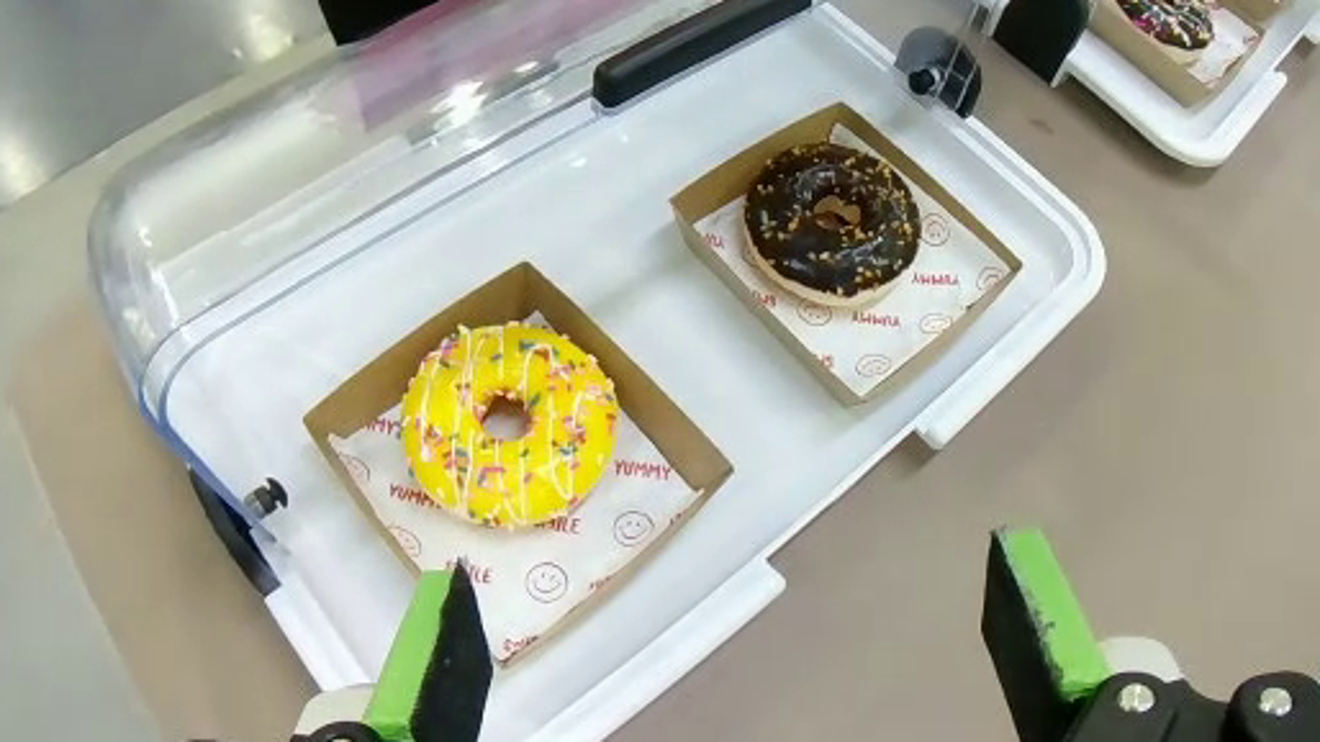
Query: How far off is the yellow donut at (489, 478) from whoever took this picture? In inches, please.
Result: 14.9 inches
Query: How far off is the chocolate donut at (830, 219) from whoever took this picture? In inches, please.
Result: 18.8 inches
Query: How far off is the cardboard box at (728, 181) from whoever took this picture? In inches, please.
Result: 19.1 inches
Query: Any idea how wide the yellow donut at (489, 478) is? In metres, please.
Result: 0.092 metres
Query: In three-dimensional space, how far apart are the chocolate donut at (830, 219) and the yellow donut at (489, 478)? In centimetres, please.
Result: 21.8 centimetres
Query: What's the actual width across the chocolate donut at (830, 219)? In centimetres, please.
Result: 9.2 centimetres
